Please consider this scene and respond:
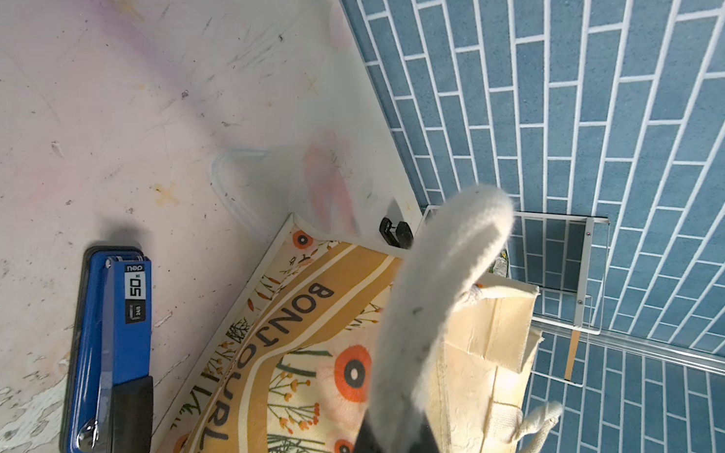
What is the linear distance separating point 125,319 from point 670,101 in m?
0.601

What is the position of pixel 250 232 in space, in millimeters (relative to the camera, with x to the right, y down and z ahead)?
(-123, 7, 379)

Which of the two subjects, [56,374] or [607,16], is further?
[607,16]

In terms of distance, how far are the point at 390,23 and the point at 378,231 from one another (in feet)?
1.019

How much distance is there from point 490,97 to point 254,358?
0.453 m

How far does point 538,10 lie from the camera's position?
0.372 meters

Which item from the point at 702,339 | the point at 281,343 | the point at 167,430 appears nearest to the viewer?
the point at 281,343

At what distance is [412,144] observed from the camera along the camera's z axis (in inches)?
25.16

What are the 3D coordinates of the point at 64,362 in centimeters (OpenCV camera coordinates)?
(-21.8, 9.3, 26.1)

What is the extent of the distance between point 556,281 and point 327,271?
664 mm

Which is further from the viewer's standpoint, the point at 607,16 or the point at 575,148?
the point at 575,148

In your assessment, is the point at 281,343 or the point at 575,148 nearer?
the point at 281,343

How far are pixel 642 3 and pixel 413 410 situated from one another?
455 millimetres

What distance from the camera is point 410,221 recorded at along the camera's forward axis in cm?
70.0

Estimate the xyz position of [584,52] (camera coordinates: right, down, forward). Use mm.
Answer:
(273, -199, 379)

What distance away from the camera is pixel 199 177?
327 mm

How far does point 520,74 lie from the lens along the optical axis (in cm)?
43.8

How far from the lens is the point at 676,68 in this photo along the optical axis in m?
0.346

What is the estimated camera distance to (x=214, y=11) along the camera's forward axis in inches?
12.72

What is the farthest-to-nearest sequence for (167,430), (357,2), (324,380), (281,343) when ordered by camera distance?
(357,2) → (167,430) → (281,343) → (324,380)

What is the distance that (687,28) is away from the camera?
0.317 m

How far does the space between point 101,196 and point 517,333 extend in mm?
350

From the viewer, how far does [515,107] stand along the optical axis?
47.8cm
